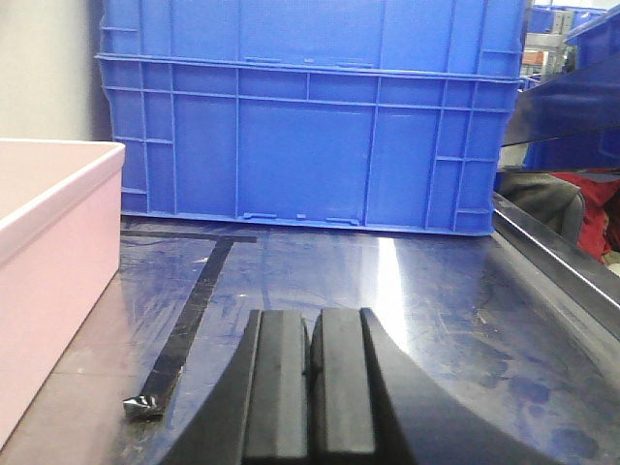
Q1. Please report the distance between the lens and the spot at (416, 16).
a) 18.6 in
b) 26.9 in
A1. a

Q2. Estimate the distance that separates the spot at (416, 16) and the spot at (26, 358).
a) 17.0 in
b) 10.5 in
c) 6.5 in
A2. a

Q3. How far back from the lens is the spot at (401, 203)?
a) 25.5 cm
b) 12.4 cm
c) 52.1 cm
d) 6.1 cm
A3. c

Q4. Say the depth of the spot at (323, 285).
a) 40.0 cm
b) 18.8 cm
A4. a

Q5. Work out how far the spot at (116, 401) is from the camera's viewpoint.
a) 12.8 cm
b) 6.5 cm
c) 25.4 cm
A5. c

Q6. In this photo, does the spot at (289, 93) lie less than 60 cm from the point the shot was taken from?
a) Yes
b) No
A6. a

